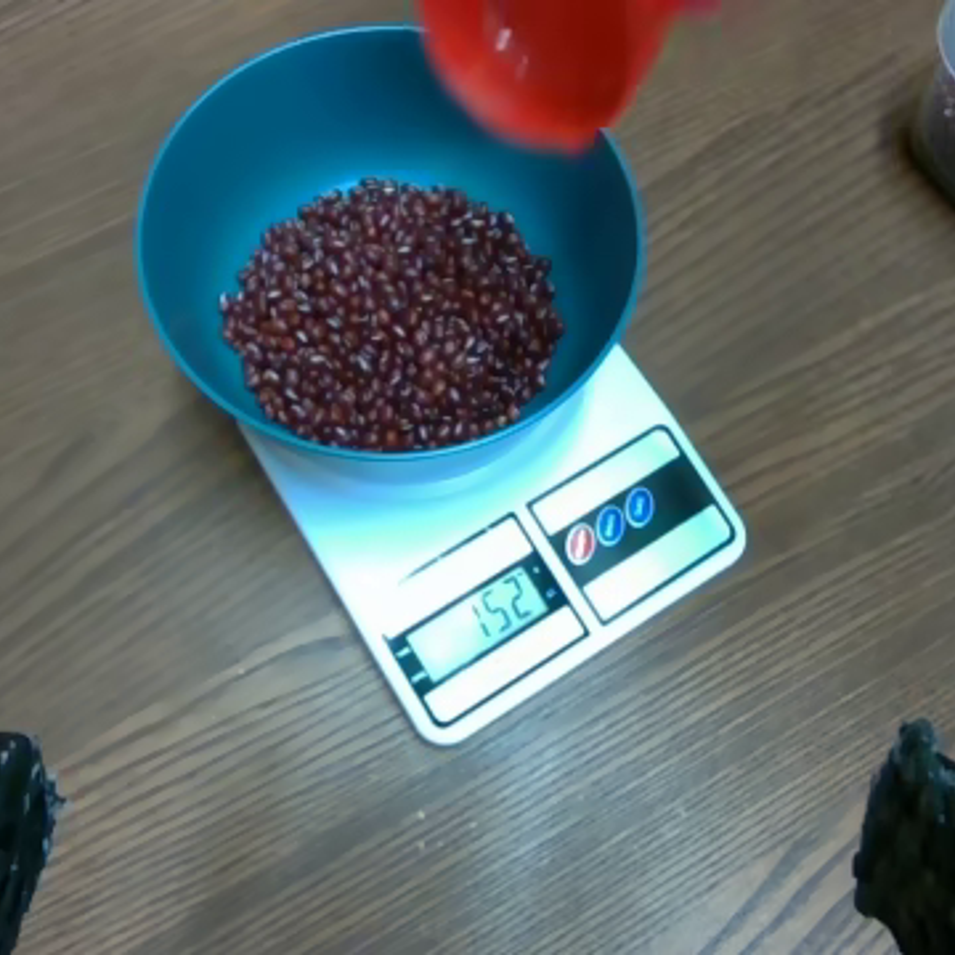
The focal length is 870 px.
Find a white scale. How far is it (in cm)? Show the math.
Pixel: (500, 569)
Edges: (340, 595), (662, 406)
Apparent size = √((662 − 340)² + (595 − 406)²) = 373 px
Real size ≈ 15.1 cm
Distance from the camera = focal length × real size / apparent size = 870 × 15.1 / 373 = 35.2 cm
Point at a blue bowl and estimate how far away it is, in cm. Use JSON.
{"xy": [335, 115], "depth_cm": 33.4}
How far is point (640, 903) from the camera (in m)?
0.314
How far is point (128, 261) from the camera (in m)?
0.394
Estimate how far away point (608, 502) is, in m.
0.343
